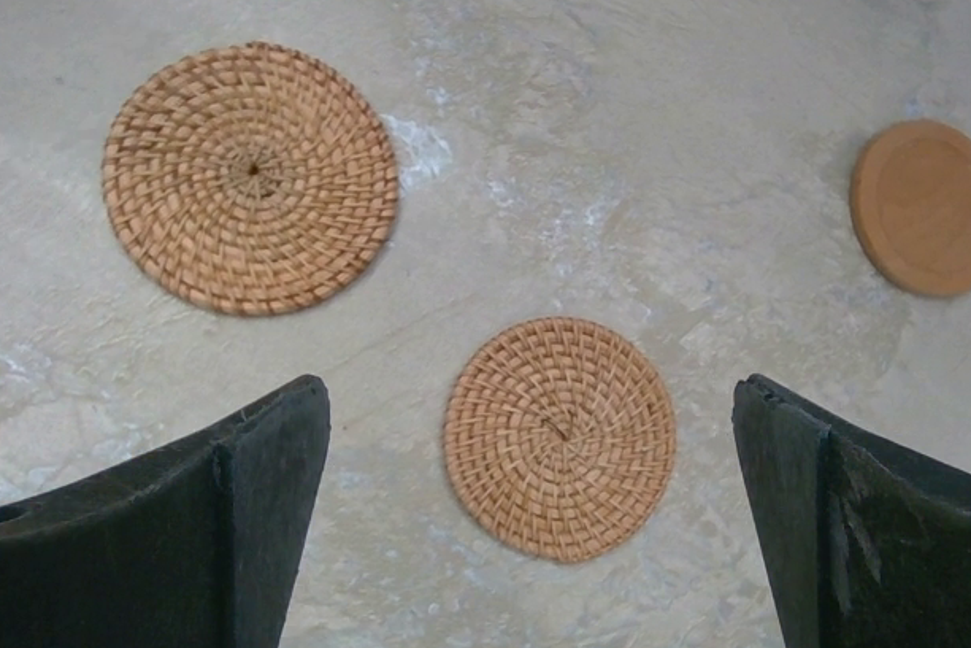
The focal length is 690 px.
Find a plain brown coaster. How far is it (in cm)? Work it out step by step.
Position in the image: (928, 204)
Opposite edges: (928, 121), (928, 294)
Apparent size = 294 - 121 = 173 px
Physical size ≈ 8.8 cm
Depth = focal length × physical size / apparent size = 690 × 8.8 / 173 = 35.1 cm
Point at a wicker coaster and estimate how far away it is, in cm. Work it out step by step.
Position in the image: (251, 172)
Opposite edges: (111, 223), (387, 138)
Apparent size = √((387 - 111)² + (223 - 138)²) = 289 px
Physical size ≈ 10.6 cm
Depth = focal length × physical size / apparent size = 690 × 10.6 / 289 = 25.3 cm
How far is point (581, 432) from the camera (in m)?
0.28
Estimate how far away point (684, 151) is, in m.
0.32
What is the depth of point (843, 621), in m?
0.10
